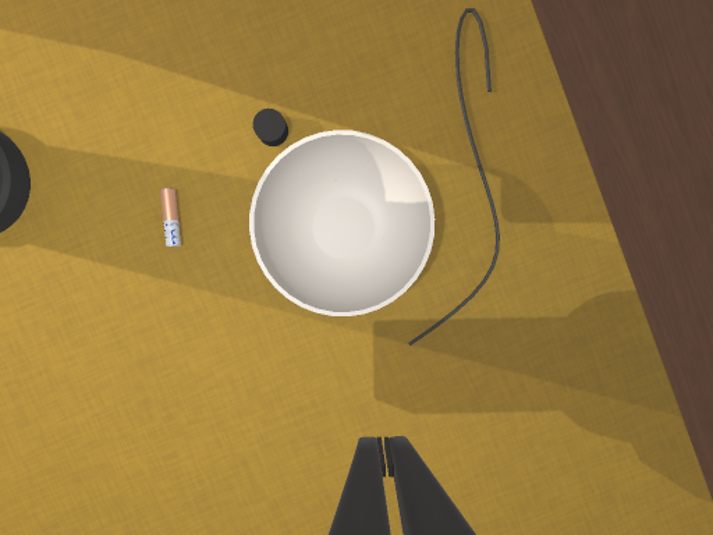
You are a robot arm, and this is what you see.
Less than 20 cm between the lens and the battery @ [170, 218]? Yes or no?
no
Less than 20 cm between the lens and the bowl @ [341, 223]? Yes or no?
no
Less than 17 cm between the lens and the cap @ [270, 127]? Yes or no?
no
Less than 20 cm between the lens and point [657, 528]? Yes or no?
no
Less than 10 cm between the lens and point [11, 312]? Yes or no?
no
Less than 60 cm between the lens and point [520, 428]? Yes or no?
yes
